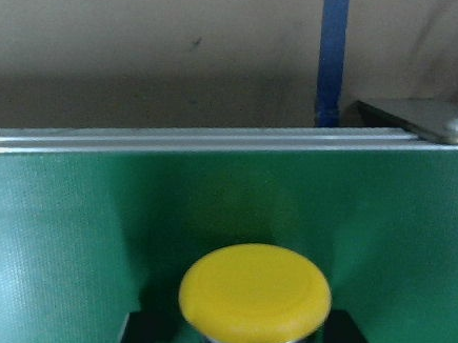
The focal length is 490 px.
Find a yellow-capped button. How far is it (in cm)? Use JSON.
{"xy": [251, 295], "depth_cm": 12.6}
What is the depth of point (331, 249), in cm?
14.8
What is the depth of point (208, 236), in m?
0.146
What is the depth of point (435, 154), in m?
0.140
